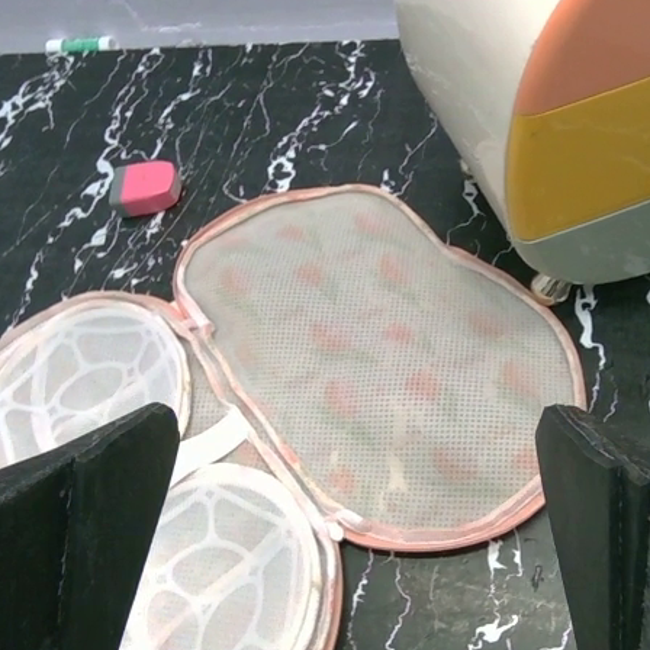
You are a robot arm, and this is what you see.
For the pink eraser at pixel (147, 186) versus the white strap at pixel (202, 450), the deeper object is the pink eraser.
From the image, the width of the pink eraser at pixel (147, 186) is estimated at 6 centimetres.
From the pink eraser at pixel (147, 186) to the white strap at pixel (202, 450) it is 24 centimetres.
